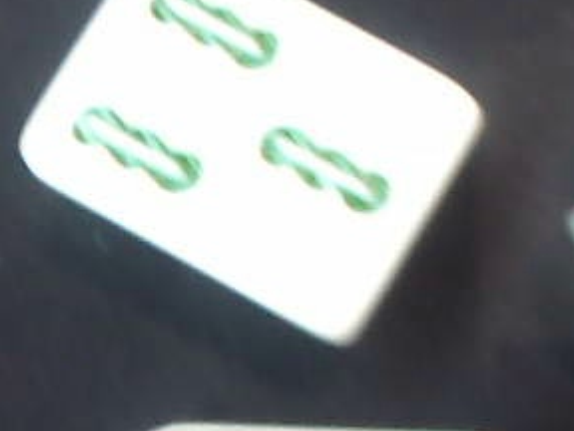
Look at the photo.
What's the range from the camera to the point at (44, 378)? 13.0 cm
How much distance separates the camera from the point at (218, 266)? 10.9 cm
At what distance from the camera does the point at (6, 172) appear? 13.4 cm
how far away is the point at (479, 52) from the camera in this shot 12.6 cm
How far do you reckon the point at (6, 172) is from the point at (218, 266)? 4.2 cm
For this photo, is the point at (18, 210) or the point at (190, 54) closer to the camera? The point at (190, 54)
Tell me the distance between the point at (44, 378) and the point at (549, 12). 8.7 cm
